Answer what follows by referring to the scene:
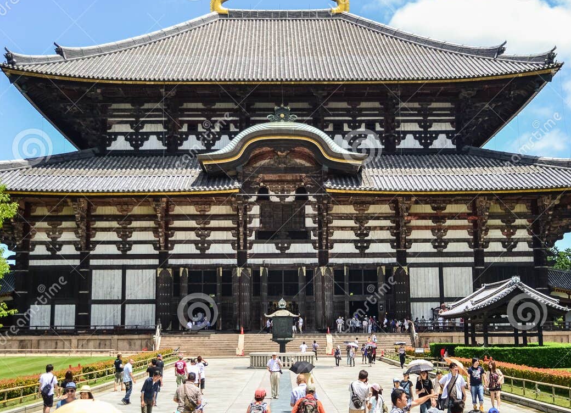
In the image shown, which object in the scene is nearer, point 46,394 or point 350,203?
point 46,394

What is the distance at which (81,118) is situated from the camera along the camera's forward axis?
4650 centimetres

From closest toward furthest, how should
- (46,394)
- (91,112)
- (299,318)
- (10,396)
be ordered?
1. (46,394)
2. (10,396)
3. (299,318)
4. (91,112)

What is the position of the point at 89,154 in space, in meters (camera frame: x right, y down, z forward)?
(-14.12, -3.75, 45.73)

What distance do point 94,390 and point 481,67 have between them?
34.6 metres

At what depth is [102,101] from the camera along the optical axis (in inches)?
1771

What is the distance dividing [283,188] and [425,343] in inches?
531

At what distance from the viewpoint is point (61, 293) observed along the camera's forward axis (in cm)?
4016

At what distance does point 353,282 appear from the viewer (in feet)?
137

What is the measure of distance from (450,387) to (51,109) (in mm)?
40354

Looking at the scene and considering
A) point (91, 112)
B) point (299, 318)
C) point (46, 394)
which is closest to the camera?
point (46, 394)

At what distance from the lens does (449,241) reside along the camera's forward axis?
41.4 meters

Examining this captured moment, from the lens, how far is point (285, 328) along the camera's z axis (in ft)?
106

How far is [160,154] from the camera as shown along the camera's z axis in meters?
45.3

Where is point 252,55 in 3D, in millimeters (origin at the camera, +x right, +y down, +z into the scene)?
(-2591, -11740, 50042)

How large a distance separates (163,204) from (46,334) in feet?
34.9

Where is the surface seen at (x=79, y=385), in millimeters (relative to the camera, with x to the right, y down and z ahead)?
(-7052, 6128, 21297)

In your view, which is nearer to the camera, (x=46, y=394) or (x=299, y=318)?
(x=46, y=394)

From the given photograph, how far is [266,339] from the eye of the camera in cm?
3720

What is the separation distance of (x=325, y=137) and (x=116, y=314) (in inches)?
692

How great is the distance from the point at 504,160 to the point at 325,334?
18.0 metres

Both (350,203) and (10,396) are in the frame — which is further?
(350,203)

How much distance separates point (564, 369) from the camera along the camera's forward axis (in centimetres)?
2632
